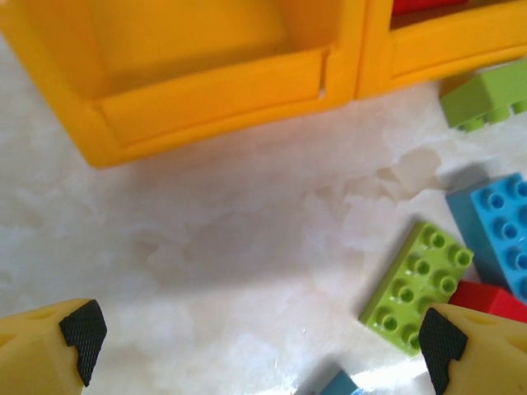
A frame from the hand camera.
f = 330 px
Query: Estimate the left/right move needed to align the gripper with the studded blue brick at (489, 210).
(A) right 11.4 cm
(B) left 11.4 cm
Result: A
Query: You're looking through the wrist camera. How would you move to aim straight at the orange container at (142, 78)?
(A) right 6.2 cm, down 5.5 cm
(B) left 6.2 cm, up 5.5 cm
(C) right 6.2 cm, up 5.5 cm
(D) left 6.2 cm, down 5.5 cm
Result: B
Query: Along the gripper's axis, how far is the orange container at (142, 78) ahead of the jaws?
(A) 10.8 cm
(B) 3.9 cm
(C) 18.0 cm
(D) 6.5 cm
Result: A
